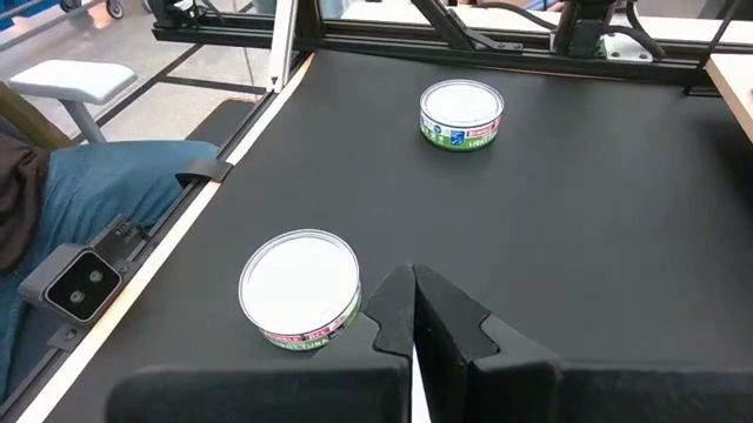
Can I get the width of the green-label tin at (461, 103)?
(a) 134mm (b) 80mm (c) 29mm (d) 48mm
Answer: (b) 80mm
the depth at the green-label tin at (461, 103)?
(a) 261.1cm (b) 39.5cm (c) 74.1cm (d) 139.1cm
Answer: (b) 39.5cm
